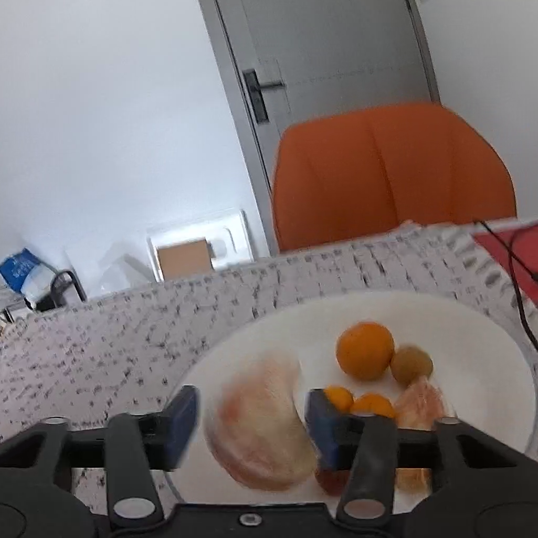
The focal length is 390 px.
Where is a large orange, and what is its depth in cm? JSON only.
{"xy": [366, 345], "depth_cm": 23.3}
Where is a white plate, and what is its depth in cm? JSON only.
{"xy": [482, 373], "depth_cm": 19.2}
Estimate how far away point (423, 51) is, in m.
1.28
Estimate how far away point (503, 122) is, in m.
0.95
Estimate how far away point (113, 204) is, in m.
1.73
